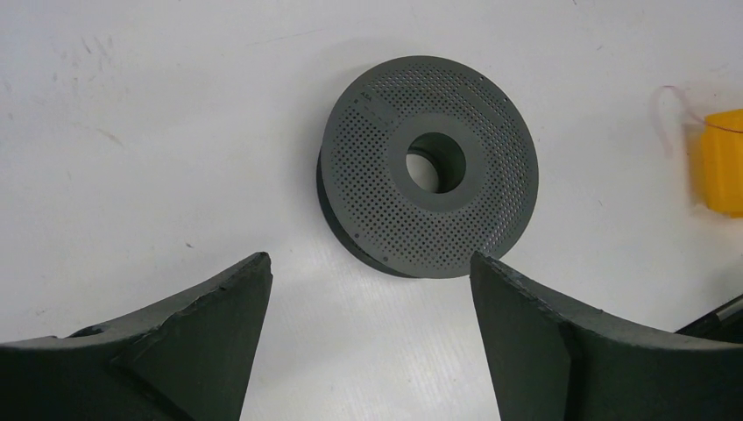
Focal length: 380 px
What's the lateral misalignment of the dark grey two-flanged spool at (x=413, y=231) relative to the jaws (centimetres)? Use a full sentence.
For the fingers to line up with the dark grey two-flanged spool, the hand should shift 3.2 centimeters right.
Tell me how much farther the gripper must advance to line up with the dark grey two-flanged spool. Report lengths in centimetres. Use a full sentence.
Moving straight along its axis, the tool tip reaches the level of the dark grey two-flanged spool after 11.1 centimeters.
